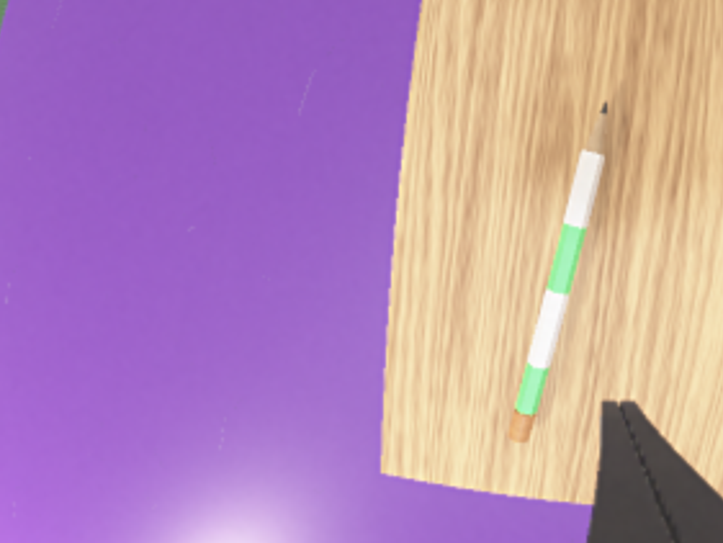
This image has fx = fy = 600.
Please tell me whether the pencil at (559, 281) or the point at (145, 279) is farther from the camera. The farther one is the point at (145, 279).
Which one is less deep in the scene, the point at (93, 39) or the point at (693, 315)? The point at (693, 315), it seems.
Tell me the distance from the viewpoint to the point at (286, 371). Estimated at 11.1 inches.
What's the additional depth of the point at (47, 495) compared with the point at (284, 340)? I'd say 3.8 inches.
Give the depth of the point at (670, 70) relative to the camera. The depth is 7.9 inches.
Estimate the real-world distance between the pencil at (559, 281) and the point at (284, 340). About 5.1 inches.
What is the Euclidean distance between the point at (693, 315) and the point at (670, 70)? Straight line: 4.0 inches.
